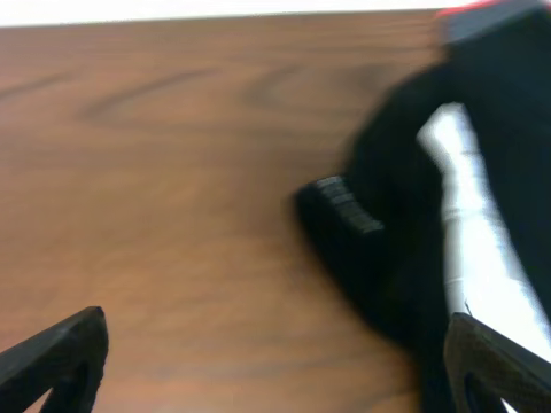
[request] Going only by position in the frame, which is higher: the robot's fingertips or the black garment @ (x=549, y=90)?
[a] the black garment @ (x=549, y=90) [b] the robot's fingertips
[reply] [a]
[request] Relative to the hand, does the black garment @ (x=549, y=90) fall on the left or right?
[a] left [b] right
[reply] [b]
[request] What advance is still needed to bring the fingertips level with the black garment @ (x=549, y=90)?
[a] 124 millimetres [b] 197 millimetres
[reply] [b]
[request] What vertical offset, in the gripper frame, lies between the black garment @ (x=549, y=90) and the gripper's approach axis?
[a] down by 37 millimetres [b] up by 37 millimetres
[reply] [b]
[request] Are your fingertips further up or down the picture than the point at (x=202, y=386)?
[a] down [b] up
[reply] [b]
